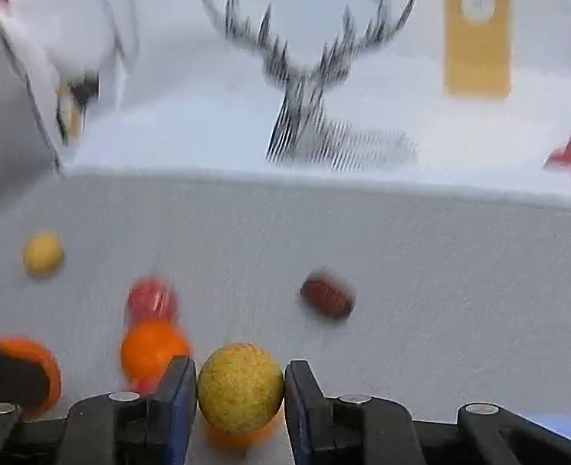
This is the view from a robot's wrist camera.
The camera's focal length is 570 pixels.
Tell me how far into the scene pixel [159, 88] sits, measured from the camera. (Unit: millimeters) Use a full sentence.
Pixel [159, 88] is at a depth of 521 mm.
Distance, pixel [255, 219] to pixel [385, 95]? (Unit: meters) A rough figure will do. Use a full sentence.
Pixel [255, 219] and pixel [385, 95] sit about 0.18 m from each other.
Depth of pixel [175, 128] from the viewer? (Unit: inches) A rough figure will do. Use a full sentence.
The distance from the camera to pixel [175, 128] is 20 in.
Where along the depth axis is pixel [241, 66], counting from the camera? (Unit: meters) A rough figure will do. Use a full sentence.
Pixel [241, 66] appears at a camera distance of 0.51 m.
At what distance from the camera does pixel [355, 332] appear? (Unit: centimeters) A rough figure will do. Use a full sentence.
The camera is separated from pixel [355, 332] by 31 cm.
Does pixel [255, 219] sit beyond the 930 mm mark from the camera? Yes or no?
No
